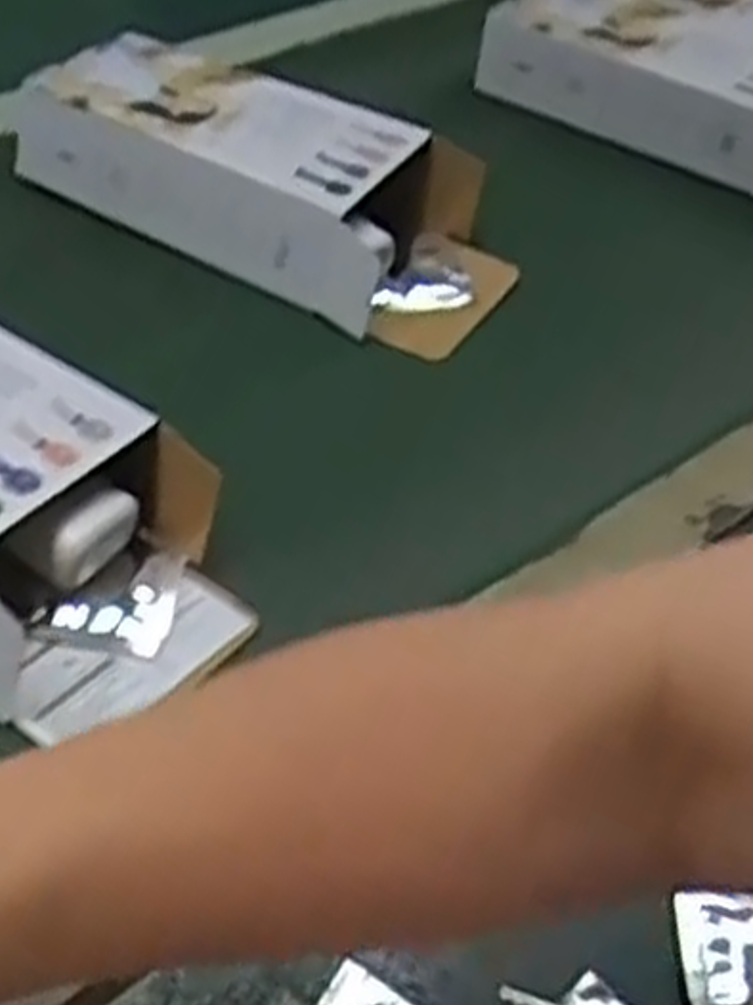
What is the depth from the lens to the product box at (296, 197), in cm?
77.5
